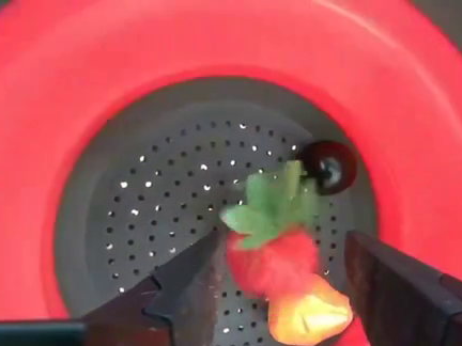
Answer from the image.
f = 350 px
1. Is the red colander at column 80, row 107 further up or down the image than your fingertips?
up
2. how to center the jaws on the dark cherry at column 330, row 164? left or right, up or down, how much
right by 0.020 metres, up by 0.013 metres
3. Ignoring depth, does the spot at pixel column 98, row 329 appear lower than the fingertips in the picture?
yes
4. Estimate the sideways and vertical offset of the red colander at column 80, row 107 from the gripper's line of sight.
left by 0.067 metres, up by 0.042 metres
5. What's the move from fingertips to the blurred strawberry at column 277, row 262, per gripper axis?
left by 0.003 metres, down by 0.020 metres, forward by 0.025 metres
